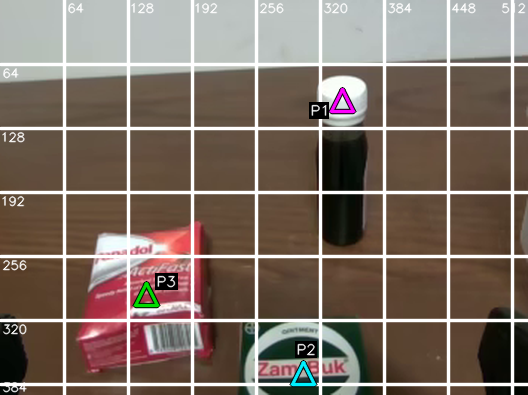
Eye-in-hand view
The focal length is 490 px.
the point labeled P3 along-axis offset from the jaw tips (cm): 14
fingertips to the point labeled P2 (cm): 16
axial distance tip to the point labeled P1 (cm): 20
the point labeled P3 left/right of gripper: left
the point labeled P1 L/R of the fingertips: right
